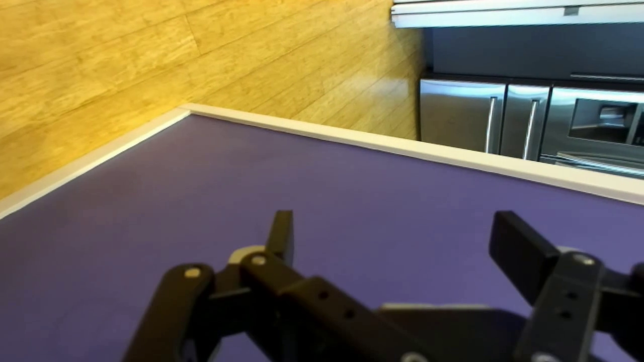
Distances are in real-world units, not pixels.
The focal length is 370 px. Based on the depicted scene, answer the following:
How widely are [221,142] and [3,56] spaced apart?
1.776 ft

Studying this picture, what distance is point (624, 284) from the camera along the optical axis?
0.11m

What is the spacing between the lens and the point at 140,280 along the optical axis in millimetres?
621

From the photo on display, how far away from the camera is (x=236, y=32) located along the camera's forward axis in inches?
55.84

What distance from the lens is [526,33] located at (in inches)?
87.96

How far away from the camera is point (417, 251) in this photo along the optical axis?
55.2 centimetres

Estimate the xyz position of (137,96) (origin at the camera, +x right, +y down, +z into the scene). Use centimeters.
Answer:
(-59.2, -27.2, 116.7)

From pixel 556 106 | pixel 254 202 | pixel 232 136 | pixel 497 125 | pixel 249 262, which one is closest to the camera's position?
pixel 249 262

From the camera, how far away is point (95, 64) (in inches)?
41.47

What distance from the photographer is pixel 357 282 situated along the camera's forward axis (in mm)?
523

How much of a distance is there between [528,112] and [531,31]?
527mm

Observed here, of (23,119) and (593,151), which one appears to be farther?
(593,151)

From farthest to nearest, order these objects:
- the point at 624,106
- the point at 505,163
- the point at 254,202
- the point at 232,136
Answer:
the point at 624,106, the point at 232,136, the point at 254,202, the point at 505,163

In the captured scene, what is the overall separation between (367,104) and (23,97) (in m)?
1.73

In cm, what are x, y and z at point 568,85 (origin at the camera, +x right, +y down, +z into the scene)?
(150.2, -59.9, 227.6)

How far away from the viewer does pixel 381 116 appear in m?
2.48

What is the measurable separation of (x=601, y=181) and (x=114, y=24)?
1.24m

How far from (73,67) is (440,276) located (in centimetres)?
108.3

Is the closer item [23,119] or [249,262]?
[249,262]

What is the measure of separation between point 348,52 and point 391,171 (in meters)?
1.47

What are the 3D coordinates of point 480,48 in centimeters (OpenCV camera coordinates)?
(102.5, -88.7, 243.7)

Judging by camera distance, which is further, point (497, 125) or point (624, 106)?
point (497, 125)

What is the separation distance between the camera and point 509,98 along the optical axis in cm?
249.0
